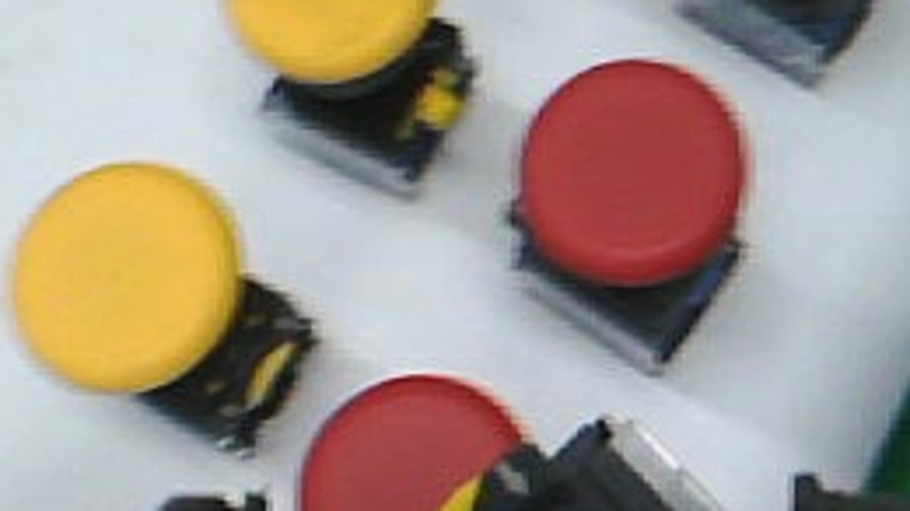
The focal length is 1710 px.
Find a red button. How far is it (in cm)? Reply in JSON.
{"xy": [635, 155], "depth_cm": 27.8}
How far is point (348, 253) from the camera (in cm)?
35.5
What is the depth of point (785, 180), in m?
0.353
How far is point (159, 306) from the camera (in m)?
0.276
